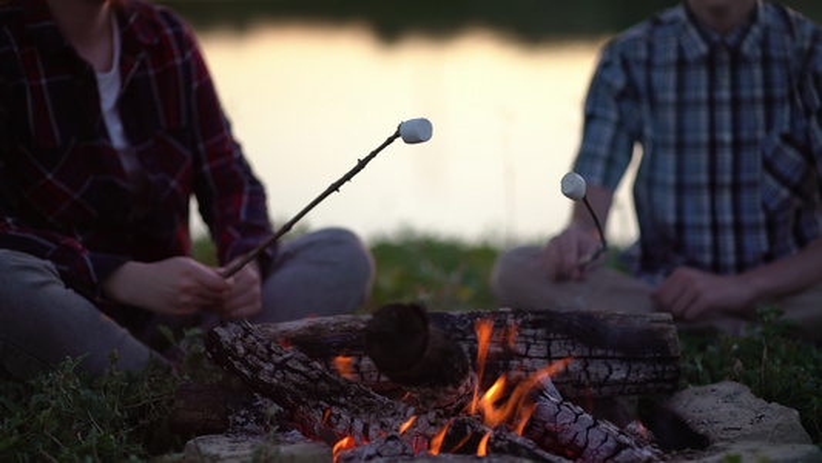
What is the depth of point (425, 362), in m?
1.92
